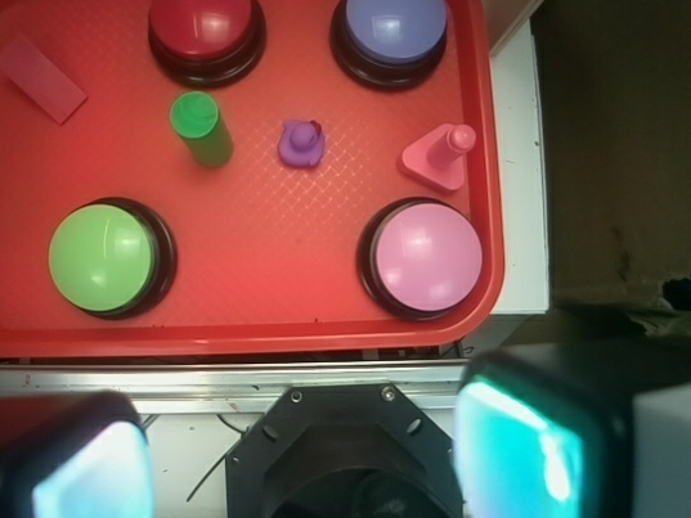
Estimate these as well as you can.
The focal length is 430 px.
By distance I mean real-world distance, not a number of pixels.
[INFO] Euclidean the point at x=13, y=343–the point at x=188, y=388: 12 centimetres.
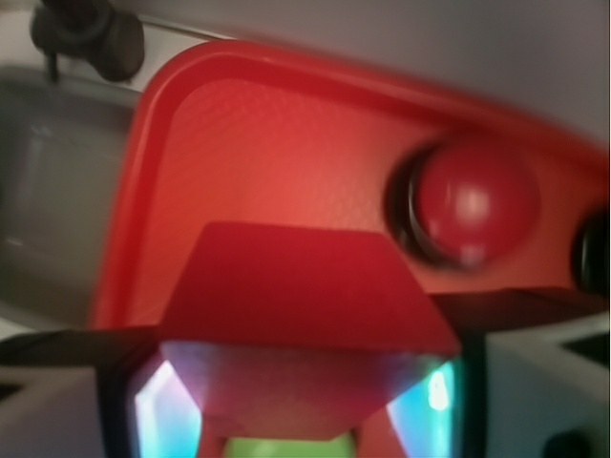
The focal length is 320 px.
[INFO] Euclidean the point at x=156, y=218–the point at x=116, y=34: 10 centimetres.
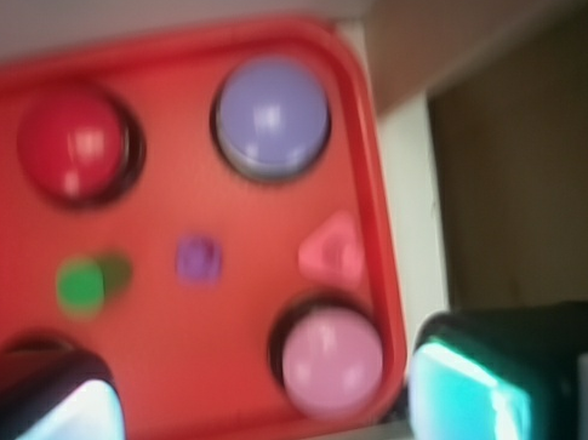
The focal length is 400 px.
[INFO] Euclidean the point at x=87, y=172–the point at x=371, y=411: 25 centimetres.
